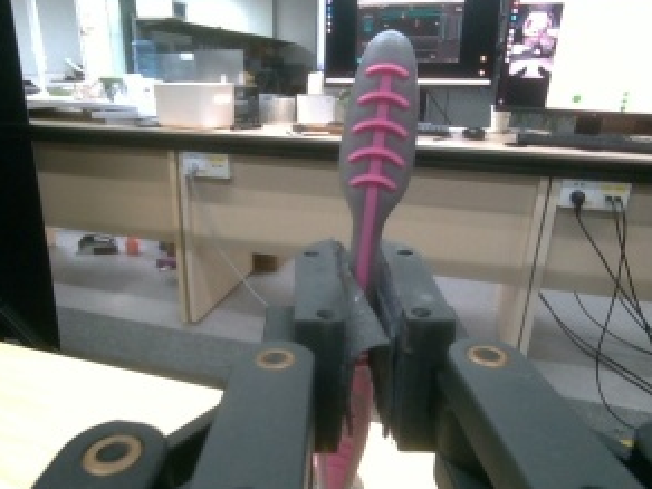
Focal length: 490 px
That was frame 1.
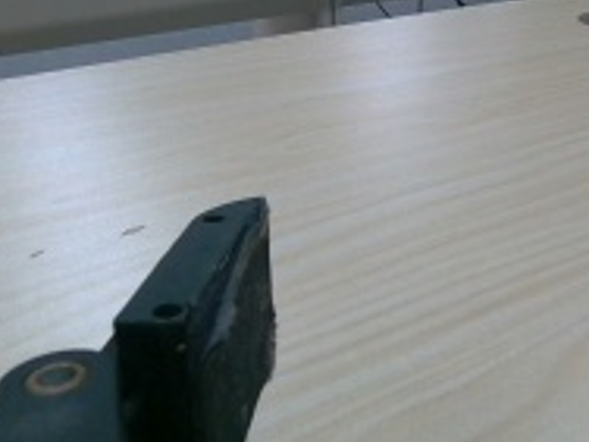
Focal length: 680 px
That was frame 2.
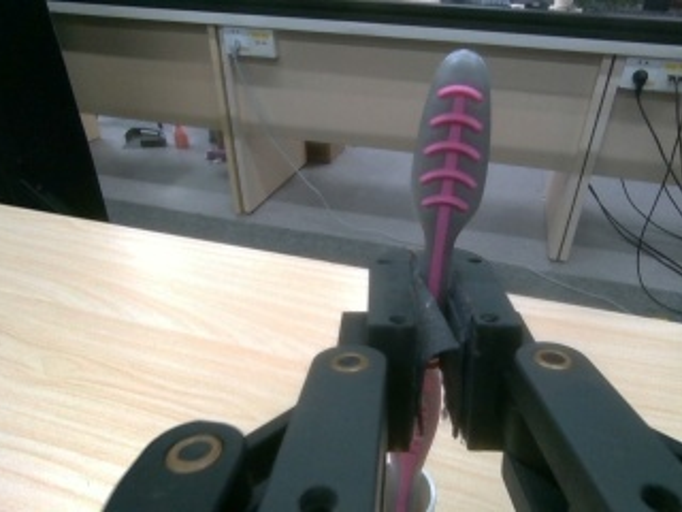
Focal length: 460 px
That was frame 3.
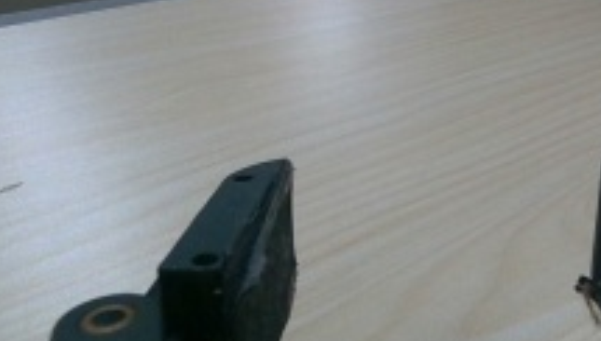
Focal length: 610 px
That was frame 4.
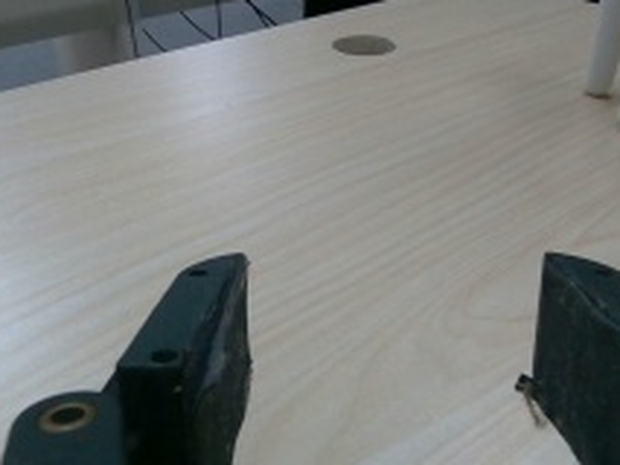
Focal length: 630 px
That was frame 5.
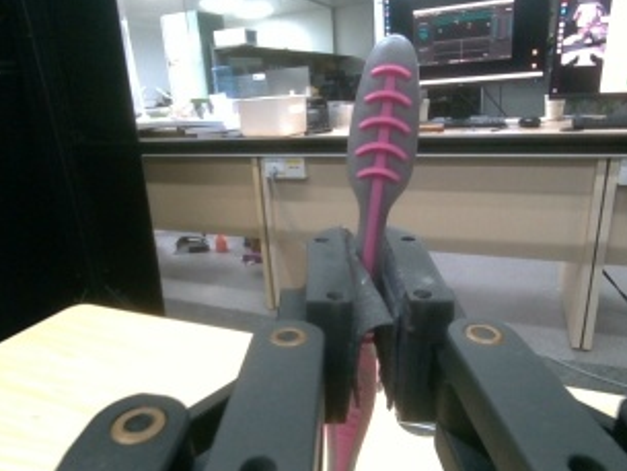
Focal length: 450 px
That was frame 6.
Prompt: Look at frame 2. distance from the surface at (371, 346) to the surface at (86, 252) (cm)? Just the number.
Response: 11

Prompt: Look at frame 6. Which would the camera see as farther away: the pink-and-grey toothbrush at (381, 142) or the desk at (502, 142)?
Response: desk

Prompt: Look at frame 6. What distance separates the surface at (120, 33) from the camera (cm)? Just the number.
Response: 125

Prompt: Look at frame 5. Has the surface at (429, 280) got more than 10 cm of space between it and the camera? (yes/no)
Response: Yes.

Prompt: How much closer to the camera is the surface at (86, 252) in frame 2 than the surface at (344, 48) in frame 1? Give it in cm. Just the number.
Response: 153

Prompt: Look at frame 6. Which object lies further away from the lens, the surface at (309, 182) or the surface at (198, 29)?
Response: surface at (198, 29)

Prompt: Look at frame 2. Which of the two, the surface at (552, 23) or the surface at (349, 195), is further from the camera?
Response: surface at (552, 23)

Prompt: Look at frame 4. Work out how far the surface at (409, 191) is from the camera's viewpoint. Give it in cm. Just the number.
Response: 22

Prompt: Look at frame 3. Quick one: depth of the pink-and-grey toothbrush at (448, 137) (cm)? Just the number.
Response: 9

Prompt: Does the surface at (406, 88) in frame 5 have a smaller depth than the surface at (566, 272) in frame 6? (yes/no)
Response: Yes.

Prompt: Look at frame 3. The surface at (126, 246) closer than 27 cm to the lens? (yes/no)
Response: No.

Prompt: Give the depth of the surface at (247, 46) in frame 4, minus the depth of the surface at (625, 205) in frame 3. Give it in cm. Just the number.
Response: -147

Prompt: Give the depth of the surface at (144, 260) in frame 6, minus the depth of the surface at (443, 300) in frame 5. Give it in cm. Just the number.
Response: 125

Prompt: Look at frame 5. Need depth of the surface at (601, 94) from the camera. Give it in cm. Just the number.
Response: 40

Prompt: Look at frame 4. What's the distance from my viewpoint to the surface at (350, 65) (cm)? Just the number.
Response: 32

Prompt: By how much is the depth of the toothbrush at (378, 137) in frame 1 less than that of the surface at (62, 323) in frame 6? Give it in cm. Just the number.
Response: 52

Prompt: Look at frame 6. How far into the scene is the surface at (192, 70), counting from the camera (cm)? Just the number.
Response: 401

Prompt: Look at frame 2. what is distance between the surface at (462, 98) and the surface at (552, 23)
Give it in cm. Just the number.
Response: 16

